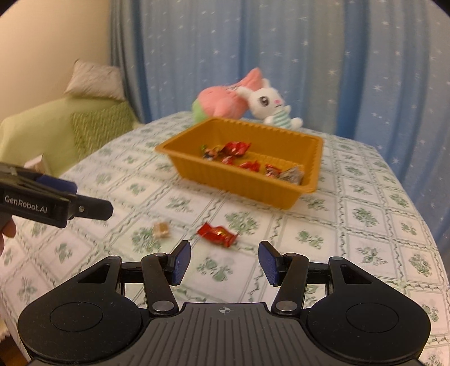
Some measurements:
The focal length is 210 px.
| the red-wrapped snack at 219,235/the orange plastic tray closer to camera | The red-wrapped snack. |
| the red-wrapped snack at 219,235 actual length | 4 cm. |
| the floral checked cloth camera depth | 30 cm. |
